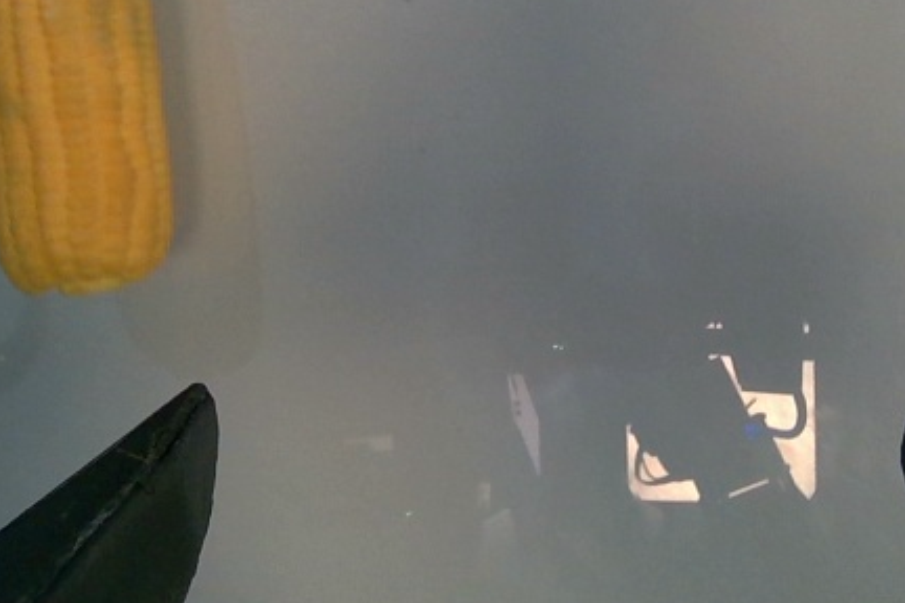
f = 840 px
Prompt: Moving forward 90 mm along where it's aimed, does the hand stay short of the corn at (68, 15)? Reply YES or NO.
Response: YES

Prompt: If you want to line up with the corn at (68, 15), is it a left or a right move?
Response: I'd say left.

